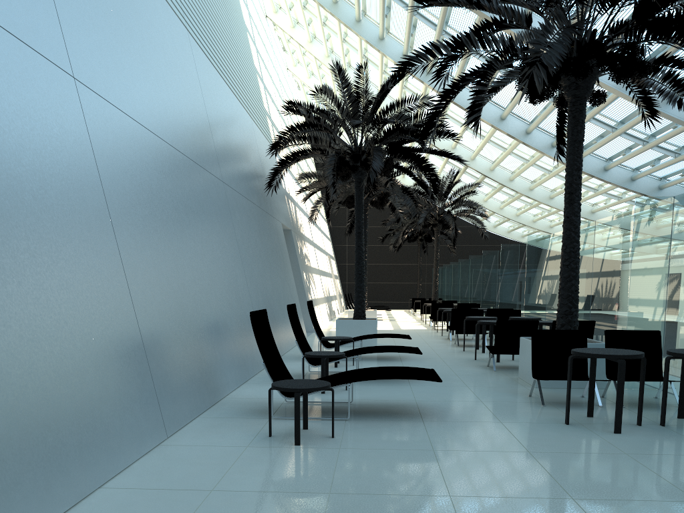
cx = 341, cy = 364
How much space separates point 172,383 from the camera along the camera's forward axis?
19.1 feet

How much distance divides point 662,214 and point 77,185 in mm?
7244

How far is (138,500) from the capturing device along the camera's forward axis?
3861mm

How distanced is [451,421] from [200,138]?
6050mm

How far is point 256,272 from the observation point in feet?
37.1

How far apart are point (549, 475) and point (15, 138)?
4496mm

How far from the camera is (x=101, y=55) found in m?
5.78

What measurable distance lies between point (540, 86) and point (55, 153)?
534cm

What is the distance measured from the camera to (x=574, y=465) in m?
4.65

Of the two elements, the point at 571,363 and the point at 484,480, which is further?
the point at 571,363

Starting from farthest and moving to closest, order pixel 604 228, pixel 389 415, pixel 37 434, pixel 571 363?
pixel 604 228, pixel 389 415, pixel 571 363, pixel 37 434

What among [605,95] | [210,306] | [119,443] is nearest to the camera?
[119,443]

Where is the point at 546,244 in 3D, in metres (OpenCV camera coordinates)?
(4.75, -2.78, 13.51)

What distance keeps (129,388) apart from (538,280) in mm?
11039

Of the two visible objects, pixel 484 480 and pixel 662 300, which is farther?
pixel 662 300

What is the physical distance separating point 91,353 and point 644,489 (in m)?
4.14

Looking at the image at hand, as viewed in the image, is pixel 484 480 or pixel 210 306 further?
pixel 210 306

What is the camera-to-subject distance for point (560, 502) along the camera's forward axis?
3852mm

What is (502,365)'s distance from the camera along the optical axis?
1070 centimetres

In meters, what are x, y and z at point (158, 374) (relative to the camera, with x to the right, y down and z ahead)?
(-1.75, 0.09, 5.54)

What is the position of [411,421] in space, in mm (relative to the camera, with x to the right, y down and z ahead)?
(739, 603, 6169)

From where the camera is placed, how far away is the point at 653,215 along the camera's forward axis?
790 cm

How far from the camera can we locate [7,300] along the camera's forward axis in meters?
3.51
